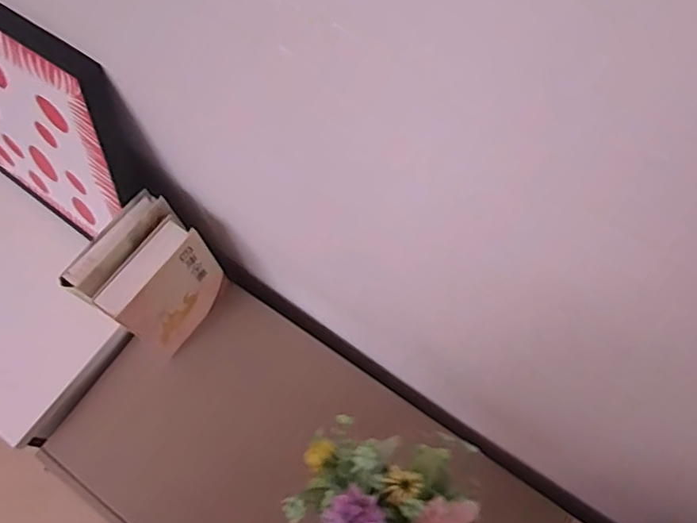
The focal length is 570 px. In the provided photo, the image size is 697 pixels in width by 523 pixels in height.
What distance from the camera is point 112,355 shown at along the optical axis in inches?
34.45

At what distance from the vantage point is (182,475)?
1078mm

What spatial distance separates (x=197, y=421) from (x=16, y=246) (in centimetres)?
45.6

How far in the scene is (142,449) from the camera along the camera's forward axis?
103.3 cm

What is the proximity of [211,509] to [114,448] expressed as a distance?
0.772ft

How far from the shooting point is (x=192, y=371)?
1.06 meters

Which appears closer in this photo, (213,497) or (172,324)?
(172,324)

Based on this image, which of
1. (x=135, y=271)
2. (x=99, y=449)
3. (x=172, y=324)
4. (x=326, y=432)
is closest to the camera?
(x=326, y=432)

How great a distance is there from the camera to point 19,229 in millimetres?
989

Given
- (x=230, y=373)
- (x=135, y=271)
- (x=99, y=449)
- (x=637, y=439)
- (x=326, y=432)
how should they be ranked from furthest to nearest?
(x=230, y=373), (x=99, y=449), (x=135, y=271), (x=637, y=439), (x=326, y=432)

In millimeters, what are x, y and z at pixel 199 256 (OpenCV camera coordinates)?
(-208, -6, 786)

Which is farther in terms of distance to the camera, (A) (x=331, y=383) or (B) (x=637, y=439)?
(A) (x=331, y=383)

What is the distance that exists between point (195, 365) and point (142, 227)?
1.383 feet

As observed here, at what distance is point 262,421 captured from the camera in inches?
45.04

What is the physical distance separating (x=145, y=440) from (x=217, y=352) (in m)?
0.20

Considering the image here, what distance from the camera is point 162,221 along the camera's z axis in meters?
0.74

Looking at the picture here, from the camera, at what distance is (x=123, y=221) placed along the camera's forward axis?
70.8 centimetres

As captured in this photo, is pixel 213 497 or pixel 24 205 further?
pixel 213 497

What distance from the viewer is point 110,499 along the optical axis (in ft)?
3.30

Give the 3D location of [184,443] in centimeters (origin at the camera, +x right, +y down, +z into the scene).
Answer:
(-31.5, 34.8, 107.5)

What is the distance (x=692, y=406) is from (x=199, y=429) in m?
0.83

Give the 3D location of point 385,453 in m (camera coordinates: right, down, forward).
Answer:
(0.038, 0.202, 0.595)

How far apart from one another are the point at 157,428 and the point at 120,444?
0.227 feet
